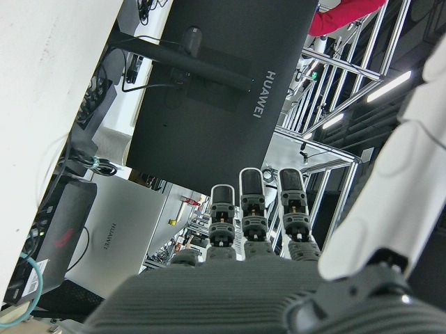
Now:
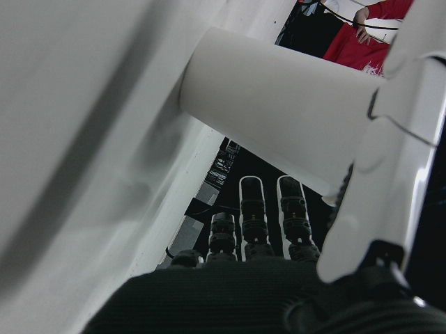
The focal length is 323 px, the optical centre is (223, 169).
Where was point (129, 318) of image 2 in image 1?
on the gripper
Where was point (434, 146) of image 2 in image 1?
out of view
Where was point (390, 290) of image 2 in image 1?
on the gripper
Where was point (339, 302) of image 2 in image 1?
on the gripper
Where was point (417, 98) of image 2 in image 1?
out of view
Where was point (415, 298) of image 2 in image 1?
on the gripper
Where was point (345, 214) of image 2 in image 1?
on the gripper
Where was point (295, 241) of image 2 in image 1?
on the gripper
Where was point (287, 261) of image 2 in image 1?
on the gripper
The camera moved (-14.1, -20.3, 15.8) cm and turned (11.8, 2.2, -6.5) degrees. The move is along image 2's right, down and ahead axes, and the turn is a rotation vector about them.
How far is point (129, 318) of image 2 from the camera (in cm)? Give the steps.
In image 1: it moves with the camera, so can't triangulate
Estimated depth ≈ 8.1 cm
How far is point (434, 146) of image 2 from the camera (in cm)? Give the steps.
In image 1: out of view, so can't triangulate
Estimated depth ≈ 8.0 cm
